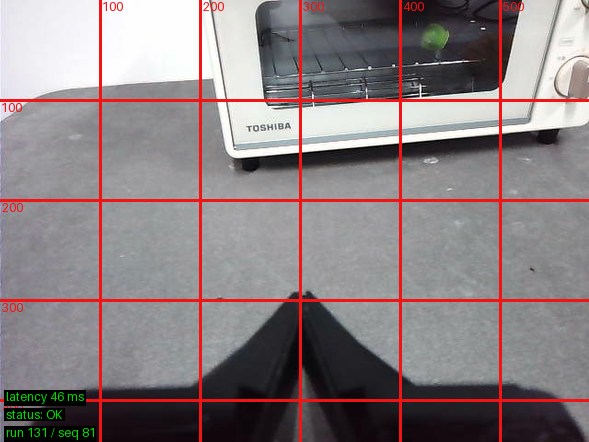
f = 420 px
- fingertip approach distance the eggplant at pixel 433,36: 293mm
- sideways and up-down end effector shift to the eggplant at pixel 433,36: right by 114mm, up by 94mm
